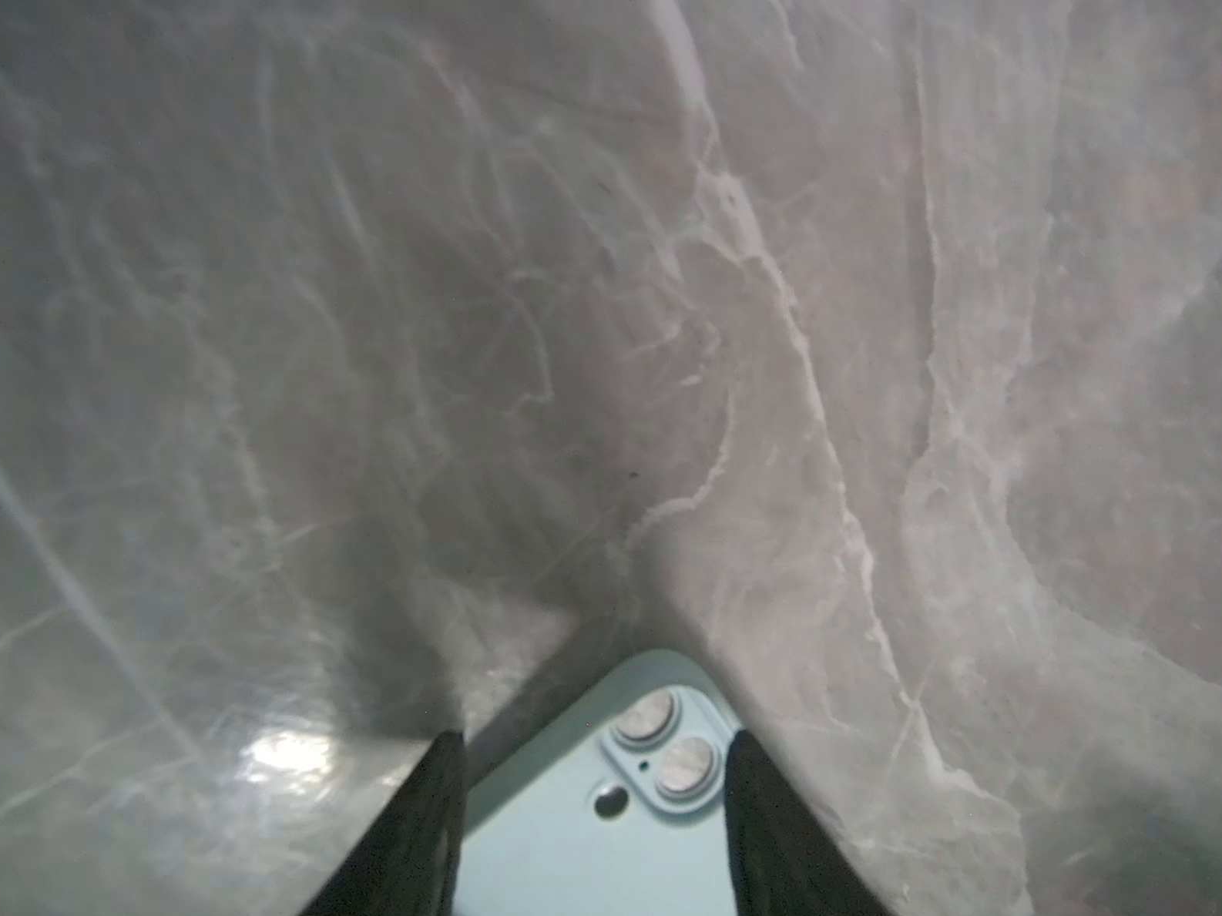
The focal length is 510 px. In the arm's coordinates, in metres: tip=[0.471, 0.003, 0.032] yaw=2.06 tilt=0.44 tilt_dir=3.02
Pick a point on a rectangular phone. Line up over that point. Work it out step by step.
Rectangular phone: at (595, 823)
Going straight down, the gripper lands at: (577, 721)
Offset right in the image ≈ 0.003 m
Offset up in the image ≈ -0.023 m
Image right, in the arm's axes = (cos(yaw), sin(yaw)) = (cos(2.06), sin(2.06)) = (-0.470, 0.883)
Image up, in the arm's axes = (-sin(yaw), cos(yaw)) = (-0.883, -0.470)
Move = offset right × image right + offset up × image up = 0.003 × (-0.470, 0.883) + (-0.023) × (-0.883, -0.470) = (0.019, 0.013) m
New position = tip + move = (0.471, 0.003) + (0.019, 0.013) = (0.490, 0.016) m
Distance to move = √(0.019² + 0.013²) = 0.023 m
Lined up before the move (within 0.02 m)? 0.023 ≥ 0.02, so no
